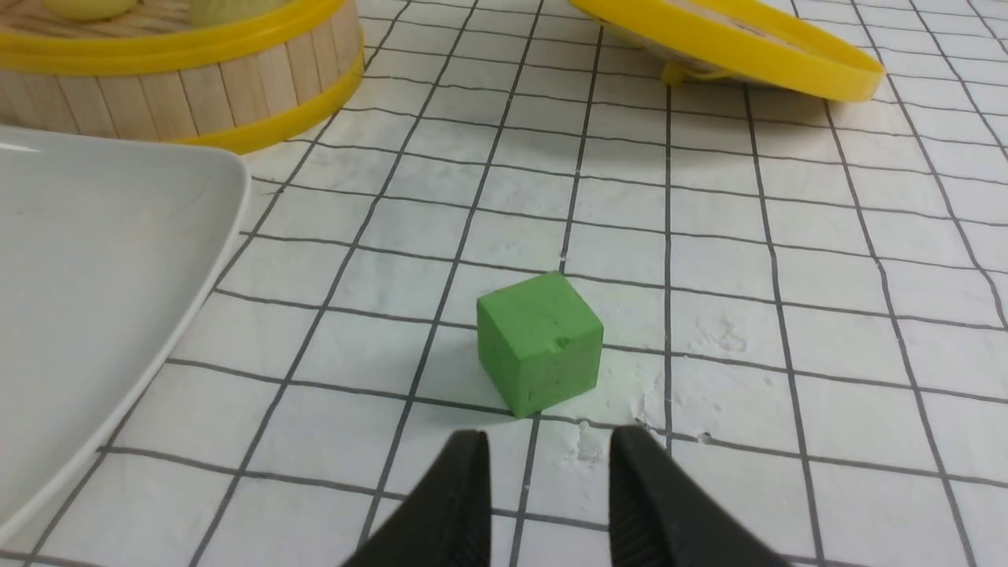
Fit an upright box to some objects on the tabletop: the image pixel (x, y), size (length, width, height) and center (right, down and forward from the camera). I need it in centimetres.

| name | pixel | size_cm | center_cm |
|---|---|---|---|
| green cube | [540, 343] | [3.5, 3.3, 3.6] | [1.2, 2.5, 26.0] |

